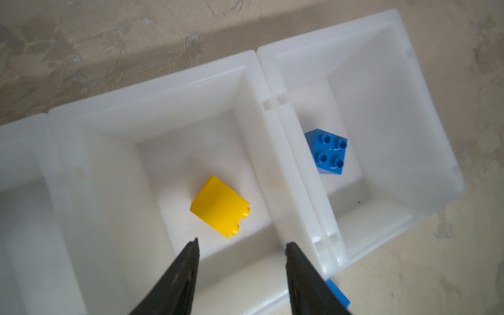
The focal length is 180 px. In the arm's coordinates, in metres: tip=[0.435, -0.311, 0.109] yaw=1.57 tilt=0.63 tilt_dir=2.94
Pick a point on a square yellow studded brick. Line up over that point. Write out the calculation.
Square yellow studded brick: pixel (219, 207)
Where the gripper would land: (233, 230)
Gap right in the picture ≈ -0.011 m
Gap up in the picture ≈ 0.017 m
Picture right, in the arm's axes = (cos(yaw), sin(yaw)) = (cos(1.57), sin(1.57)) = (0.001, 1.000)
Picture up, in the arm's axes = (-sin(yaw), cos(yaw)) = (-1.000, 0.001)
Move = gap right × picture right + gap up × picture up = -0.011 × (0.001, 1.000) + 0.017 × (-1.000, 0.001) = (-0.017, -0.011) m
Goal = tip + move = (0.435, -0.311) + (-0.017, -0.011) = (0.418, -0.322) m
Length of the move = √((-0.017)² + (-0.011)²) = 0.02025 m
Already lined up (within 0.02 m)? 0.02025 ≥ 0.02, so no
